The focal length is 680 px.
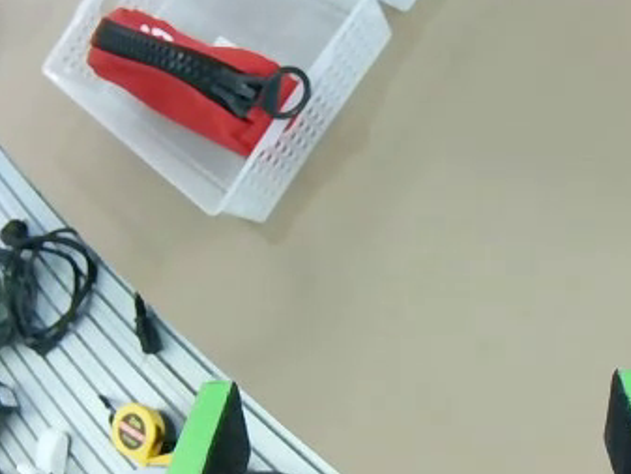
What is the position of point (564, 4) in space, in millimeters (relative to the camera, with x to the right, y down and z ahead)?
(192, -182, 487)

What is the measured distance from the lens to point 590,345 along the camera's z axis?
427 millimetres

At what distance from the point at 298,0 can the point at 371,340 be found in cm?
31.4

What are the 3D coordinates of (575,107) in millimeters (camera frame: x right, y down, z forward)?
(189, -94, 466)

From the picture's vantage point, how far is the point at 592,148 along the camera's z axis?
0.455 meters

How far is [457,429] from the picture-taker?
1.494ft

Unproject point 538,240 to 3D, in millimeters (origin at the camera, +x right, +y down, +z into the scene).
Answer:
(155, 3, 459)

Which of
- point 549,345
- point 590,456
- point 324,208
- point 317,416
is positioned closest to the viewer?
point 590,456

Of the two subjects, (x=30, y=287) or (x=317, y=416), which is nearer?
(x=317, y=416)

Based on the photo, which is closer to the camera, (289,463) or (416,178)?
(416,178)

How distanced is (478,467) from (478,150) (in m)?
0.230

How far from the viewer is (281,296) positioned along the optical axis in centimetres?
54.0

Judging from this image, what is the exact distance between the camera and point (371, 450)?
0.479 metres

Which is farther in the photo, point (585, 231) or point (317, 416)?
point (317, 416)

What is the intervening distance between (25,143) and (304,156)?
37.2 centimetres

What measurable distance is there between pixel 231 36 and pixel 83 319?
1.325 feet

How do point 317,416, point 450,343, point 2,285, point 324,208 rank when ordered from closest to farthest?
point 450,343 → point 317,416 → point 324,208 → point 2,285

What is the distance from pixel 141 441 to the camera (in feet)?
2.239

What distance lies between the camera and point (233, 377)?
1.784 ft

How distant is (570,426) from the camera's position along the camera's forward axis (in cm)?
42.1

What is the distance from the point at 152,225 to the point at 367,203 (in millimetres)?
212

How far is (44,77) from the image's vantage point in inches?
29.32

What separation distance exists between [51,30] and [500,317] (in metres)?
0.623
